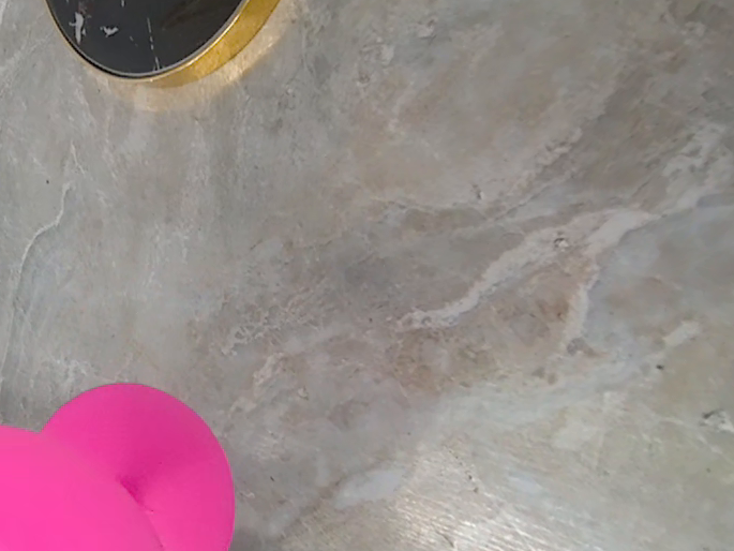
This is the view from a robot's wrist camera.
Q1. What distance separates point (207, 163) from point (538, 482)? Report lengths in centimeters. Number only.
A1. 19.8

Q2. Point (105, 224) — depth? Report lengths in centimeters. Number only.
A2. 38.5

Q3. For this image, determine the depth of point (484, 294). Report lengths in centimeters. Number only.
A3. 31.0

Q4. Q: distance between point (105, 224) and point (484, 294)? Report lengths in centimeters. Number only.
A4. 20.4

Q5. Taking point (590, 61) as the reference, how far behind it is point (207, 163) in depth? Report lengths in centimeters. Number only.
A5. 6.3

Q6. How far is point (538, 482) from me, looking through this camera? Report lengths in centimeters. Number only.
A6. 30.6

